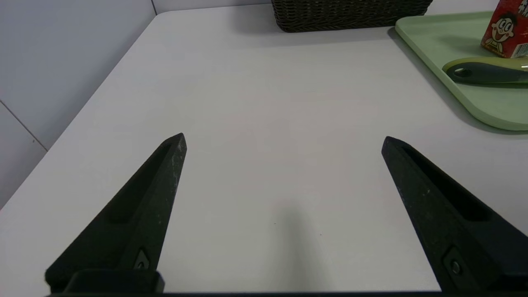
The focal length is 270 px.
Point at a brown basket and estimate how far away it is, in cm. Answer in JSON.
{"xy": [303, 15], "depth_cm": 41.4}
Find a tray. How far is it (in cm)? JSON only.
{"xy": [442, 36], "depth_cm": 38.8}
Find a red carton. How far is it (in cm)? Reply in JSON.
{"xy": [505, 40], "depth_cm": 32.6}
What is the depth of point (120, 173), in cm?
24.2
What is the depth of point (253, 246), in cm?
18.4
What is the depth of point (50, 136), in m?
0.296
